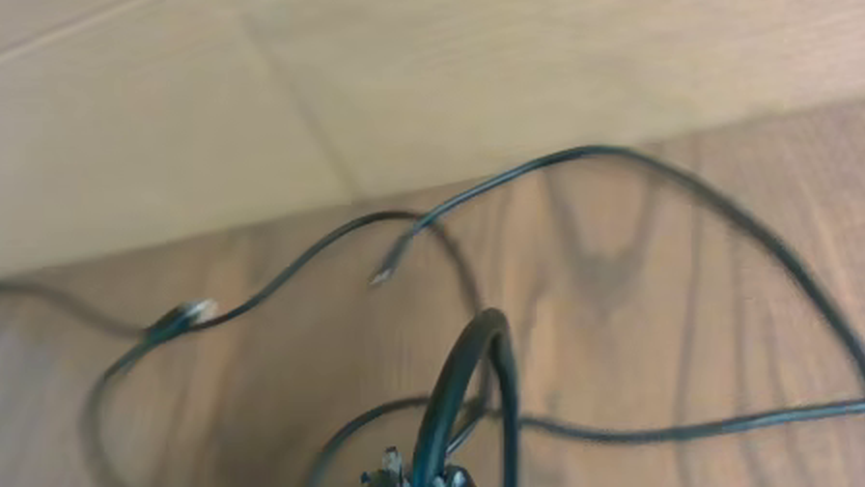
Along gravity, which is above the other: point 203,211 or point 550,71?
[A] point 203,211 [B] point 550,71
[B]
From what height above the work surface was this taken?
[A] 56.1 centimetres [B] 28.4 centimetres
[B]
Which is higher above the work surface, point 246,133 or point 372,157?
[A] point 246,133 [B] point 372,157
[A]
